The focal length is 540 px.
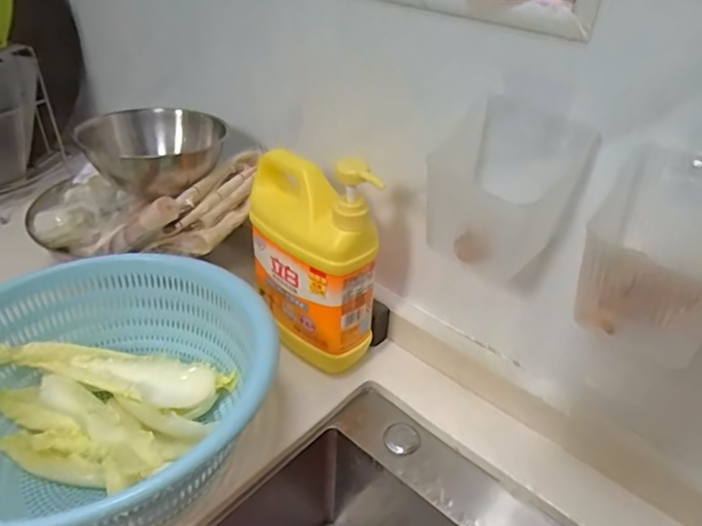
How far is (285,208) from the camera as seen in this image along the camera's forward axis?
543 millimetres

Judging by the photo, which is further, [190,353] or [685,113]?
[190,353]

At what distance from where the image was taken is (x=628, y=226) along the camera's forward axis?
1.336 feet

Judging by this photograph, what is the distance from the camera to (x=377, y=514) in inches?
26.31

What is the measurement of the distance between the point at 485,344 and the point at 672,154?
269 mm

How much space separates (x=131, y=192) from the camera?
61.0 cm

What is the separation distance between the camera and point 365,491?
68.7cm

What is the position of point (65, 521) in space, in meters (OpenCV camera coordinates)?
(-0.176, 0.159, 0.330)

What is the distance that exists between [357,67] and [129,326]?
384 mm

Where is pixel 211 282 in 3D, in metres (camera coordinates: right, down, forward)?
(-0.141, 0.019, 0.544)

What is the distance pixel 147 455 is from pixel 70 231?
35.9 cm

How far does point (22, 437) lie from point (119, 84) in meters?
0.768

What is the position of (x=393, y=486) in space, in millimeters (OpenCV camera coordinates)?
(55, 285, 687)

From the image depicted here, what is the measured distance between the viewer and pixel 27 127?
865 mm

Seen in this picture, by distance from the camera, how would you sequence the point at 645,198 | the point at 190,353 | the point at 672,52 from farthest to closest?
1. the point at 190,353
2. the point at 645,198
3. the point at 672,52

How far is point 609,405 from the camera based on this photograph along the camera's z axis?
1.613ft

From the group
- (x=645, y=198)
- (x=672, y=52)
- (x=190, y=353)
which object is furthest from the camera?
(x=190, y=353)

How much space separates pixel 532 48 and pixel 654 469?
38.1 centimetres

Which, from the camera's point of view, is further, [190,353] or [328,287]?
[190,353]

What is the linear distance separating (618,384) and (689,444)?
7.1 centimetres

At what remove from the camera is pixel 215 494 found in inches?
19.17

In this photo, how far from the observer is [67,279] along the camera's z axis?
1.804ft

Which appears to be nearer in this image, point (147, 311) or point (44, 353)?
point (44, 353)
